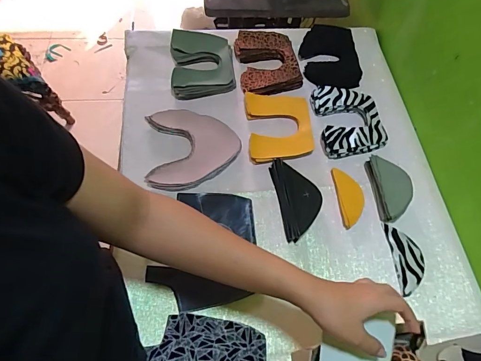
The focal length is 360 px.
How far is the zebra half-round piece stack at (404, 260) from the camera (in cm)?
59.5
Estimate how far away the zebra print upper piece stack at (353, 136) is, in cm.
71.6
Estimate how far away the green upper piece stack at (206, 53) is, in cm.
77.9
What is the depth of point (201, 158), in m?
0.659
